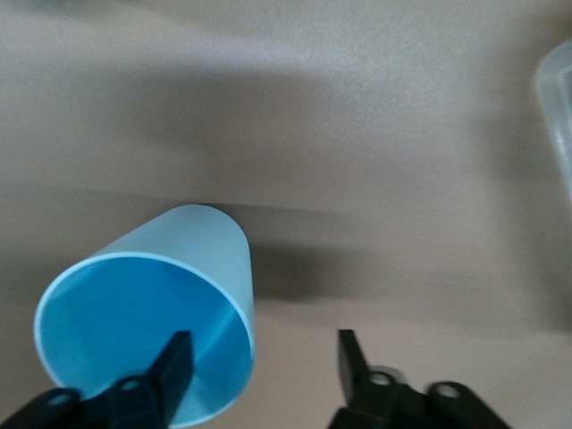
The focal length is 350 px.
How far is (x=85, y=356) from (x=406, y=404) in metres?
0.128

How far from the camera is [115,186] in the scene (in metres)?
0.188

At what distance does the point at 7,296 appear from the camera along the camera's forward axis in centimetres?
21.2

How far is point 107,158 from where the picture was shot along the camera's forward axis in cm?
18.3

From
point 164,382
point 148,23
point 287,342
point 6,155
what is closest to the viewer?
point 164,382

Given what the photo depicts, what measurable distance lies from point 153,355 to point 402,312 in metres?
0.146

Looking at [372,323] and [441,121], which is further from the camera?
[372,323]

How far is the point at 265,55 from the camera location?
0.168m

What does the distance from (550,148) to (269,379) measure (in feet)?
0.715

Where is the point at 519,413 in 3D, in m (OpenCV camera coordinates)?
(0.165, 0.141, 0.244)

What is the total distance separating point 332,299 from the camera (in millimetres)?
213

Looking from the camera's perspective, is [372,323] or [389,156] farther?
[372,323]

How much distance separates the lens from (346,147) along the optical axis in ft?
0.597

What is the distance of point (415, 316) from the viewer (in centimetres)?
21.7

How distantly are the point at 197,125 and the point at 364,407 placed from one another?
14.7 cm

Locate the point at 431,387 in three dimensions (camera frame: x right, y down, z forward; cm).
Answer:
(4.4, 5.3, 10.7)

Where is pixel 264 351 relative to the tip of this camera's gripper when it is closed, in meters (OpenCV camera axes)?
(-0.004, 0.029, 0.062)

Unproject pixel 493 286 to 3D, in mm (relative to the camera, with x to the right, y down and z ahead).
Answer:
(126, 43, 210)

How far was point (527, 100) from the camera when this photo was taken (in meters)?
0.174

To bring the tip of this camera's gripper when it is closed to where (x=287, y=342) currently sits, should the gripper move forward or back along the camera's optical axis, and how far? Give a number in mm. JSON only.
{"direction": "forward", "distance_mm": 60}

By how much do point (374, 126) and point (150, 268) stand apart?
0.485 feet

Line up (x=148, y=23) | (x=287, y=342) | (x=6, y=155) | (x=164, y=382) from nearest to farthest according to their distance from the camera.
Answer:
(x=164, y=382)
(x=148, y=23)
(x=6, y=155)
(x=287, y=342)

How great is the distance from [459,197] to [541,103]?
0.197 feet

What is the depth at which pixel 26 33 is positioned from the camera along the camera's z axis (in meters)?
0.163

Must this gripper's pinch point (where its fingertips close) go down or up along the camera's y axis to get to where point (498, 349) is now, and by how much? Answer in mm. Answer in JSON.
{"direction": "down", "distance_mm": 28}

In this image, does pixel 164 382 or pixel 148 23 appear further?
pixel 148 23

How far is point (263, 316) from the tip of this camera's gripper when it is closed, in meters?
0.054
